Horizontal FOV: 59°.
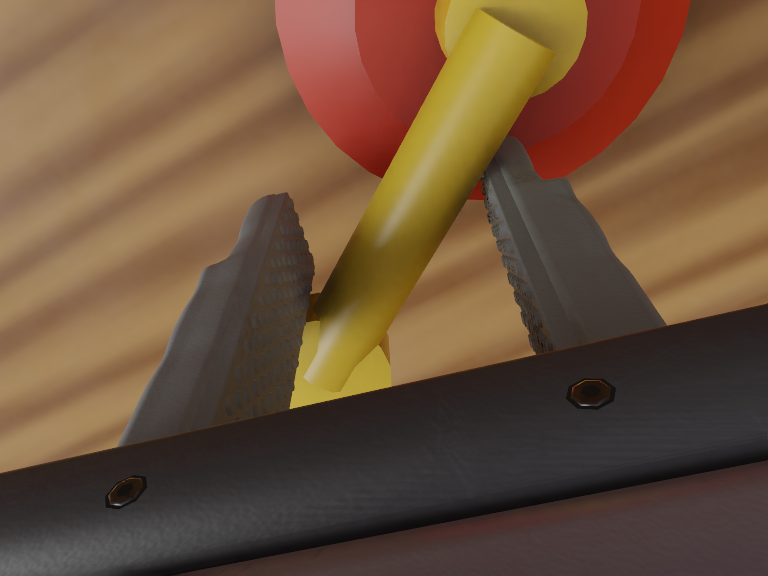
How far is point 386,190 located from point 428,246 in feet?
0.053

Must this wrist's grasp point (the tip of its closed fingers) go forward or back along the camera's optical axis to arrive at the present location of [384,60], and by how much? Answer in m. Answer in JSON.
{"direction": "back", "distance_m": 0.018}

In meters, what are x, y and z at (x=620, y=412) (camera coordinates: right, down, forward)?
(0.022, 0.012, 0.065)

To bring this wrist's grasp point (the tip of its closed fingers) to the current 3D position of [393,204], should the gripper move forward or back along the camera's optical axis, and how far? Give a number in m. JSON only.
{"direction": "back", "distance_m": 0.032}

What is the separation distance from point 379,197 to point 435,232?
0.59 inches

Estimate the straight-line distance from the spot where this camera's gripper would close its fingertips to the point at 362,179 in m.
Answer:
0.068

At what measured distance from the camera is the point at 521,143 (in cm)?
16.9

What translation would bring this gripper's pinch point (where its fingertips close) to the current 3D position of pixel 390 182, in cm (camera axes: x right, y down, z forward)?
(0.0, -0.2, -3.2)

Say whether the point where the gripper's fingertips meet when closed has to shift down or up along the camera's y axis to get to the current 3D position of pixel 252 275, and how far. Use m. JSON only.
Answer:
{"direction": "down", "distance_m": 0.019}

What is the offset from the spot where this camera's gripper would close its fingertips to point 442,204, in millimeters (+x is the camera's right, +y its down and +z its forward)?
(11, 3, -35)

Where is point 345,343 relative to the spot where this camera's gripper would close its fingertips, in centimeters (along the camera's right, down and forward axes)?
(-1.1, 3.5, -1.8)

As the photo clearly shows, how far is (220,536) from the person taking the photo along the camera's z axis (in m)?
0.065

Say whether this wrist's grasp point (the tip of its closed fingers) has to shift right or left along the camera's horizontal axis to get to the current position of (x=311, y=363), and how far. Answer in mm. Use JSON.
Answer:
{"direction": "left", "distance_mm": 20}

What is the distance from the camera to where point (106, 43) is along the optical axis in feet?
0.734

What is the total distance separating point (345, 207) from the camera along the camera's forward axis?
25.4 cm

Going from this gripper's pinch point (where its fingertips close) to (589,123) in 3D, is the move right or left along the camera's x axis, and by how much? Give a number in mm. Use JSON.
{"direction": "right", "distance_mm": 55}

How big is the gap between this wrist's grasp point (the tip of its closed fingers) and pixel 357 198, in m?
0.070

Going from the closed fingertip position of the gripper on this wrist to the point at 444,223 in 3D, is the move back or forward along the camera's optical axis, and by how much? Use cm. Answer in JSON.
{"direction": "back", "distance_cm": 3.0}

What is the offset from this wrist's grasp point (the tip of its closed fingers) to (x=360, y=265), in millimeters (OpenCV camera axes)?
(-7, 17, -25)

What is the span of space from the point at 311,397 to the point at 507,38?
98mm
